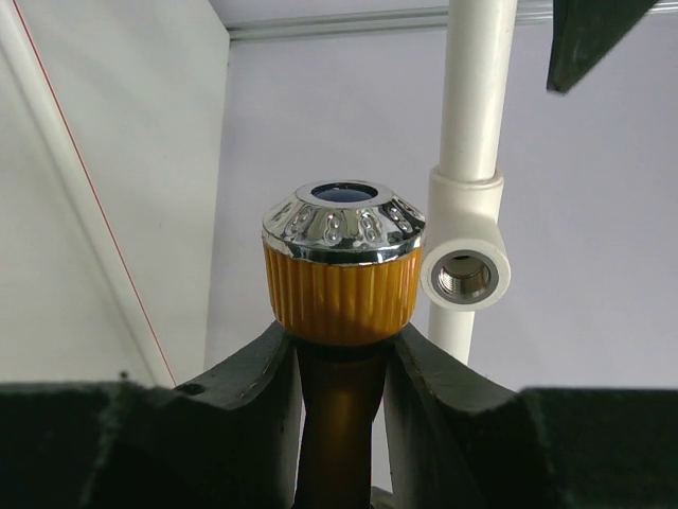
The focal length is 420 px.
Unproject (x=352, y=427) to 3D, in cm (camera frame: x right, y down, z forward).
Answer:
(0.2, 4.6, 11.0)

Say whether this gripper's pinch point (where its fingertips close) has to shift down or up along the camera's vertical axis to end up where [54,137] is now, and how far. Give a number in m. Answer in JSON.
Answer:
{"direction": "up", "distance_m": 0.144}

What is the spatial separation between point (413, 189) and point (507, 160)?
18.2cm

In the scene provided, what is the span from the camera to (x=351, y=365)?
0.104 metres

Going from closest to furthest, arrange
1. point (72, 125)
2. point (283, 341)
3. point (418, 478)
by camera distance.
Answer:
point (418, 478), point (283, 341), point (72, 125)

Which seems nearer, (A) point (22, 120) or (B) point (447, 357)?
(B) point (447, 357)

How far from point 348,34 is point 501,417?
0.948 metres

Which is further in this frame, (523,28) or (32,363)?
(523,28)

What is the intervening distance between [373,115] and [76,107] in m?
0.516

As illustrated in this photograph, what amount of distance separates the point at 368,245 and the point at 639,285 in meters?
0.792

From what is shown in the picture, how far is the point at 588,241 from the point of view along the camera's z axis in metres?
0.726

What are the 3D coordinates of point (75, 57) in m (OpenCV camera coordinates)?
(-0.306, -0.228, 0.468)

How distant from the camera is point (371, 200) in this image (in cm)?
10.2

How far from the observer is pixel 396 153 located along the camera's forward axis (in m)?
0.798

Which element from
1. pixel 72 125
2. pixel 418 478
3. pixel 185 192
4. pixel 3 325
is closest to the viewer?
pixel 418 478

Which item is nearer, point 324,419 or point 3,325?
point 324,419

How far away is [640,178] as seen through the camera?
0.731 meters

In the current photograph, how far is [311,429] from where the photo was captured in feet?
0.368

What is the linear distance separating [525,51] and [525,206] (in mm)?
311

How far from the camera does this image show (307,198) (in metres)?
0.101

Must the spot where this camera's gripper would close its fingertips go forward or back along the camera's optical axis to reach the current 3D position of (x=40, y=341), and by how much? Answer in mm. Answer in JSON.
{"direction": "forward", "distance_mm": 259}

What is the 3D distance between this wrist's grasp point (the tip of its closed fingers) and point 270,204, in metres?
0.695

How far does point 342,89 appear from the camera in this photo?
0.836 m

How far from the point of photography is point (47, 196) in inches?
16.70

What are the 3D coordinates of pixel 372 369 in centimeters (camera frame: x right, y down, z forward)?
(0.7, 2.9, 10.7)

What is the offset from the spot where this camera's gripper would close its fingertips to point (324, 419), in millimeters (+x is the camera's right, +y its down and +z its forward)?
(-4, 26, -39)

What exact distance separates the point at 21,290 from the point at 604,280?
32.49 inches
